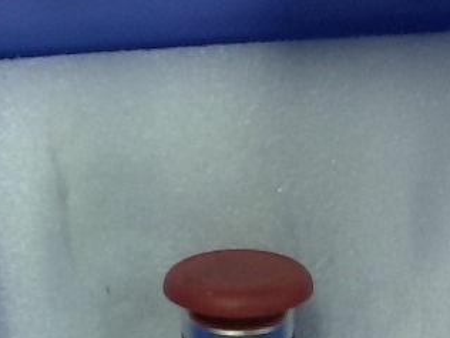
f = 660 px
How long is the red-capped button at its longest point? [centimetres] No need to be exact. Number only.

4

